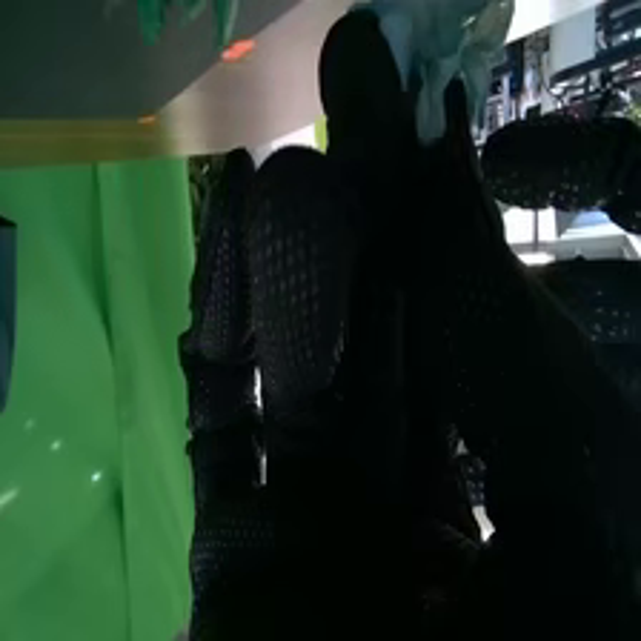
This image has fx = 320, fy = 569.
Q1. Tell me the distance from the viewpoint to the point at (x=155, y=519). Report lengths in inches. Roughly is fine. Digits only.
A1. 52

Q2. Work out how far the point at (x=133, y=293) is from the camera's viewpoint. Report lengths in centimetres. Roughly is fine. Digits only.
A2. 125

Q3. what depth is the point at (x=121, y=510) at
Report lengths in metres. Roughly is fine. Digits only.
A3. 1.20

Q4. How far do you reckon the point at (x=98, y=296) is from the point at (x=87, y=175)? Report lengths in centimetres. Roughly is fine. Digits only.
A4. 24

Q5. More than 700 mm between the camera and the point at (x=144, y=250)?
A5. Yep

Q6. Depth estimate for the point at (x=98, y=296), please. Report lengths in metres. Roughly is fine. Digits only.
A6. 1.15

